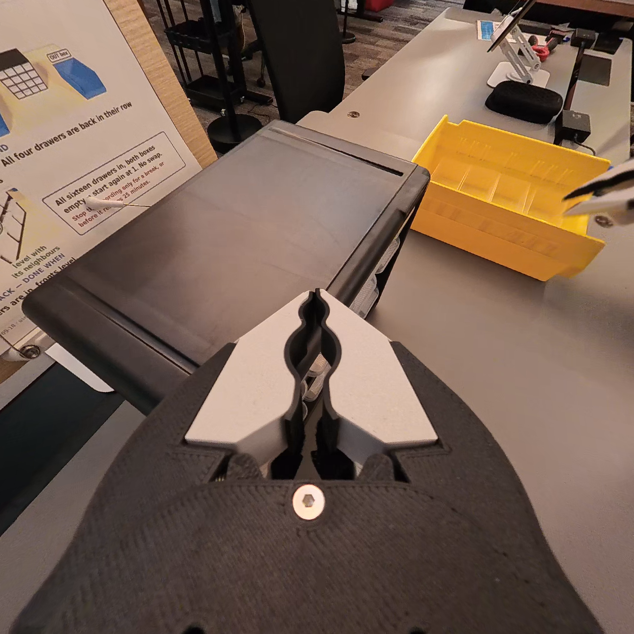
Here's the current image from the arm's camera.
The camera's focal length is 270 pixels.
[request] From the camera, how far is the spot at (212, 137)?
[reply] 177.6 centimetres
[request] Tell me how far into the scene the spot at (599, 180) sits, measured from the camera.
[reply] 36.7 centimetres
[request] What's the extra depth of the spot at (424, 340) beyond the spot at (352, 326)?
[reply] 27.8 centimetres
[request] Range to the spot at (610, 44)?
[reply] 104.2 centimetres
[request] Order the spot at (44, 230) and the spot at (630, 469) by distance to the camera: which is closest?
[reply] the spot at (44, 230)
